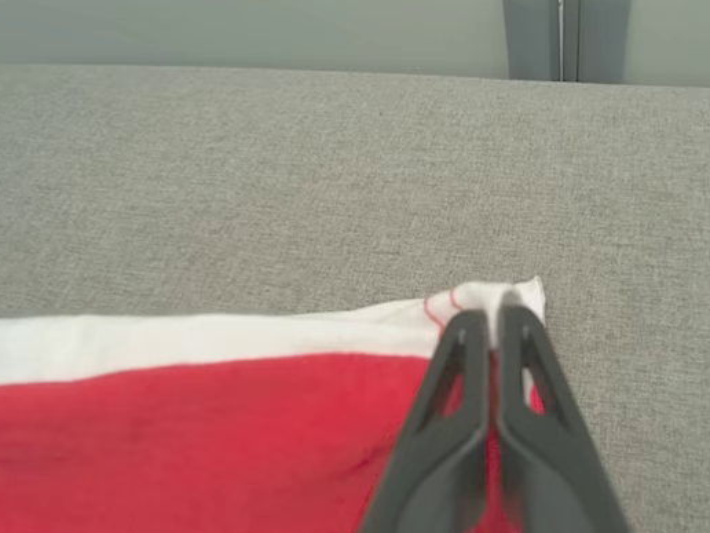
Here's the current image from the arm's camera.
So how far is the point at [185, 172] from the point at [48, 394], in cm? 13.5 centimeters
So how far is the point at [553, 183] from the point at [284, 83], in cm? 15.9 centimeters
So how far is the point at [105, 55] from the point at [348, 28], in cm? 29.6 centimeters
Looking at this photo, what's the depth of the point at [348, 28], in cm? 65.1 centimeters
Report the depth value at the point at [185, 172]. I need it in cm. 32.6 centimeters
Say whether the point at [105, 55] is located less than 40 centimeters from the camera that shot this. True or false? False
